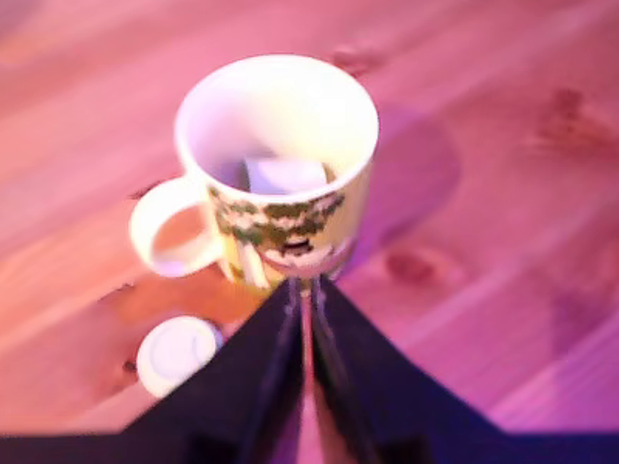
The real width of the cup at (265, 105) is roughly 7.4 centimetres.
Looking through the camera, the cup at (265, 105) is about 31.5 centimetres away.
